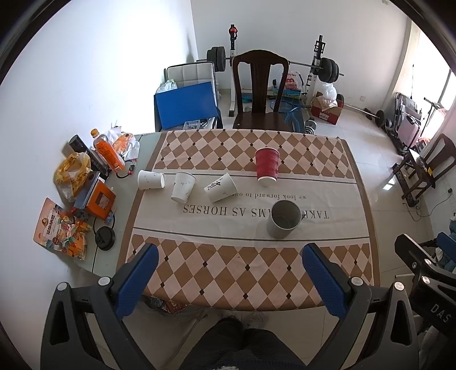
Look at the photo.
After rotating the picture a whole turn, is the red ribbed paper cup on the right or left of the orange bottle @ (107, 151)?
right
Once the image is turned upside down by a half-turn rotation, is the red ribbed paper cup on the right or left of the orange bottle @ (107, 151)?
left
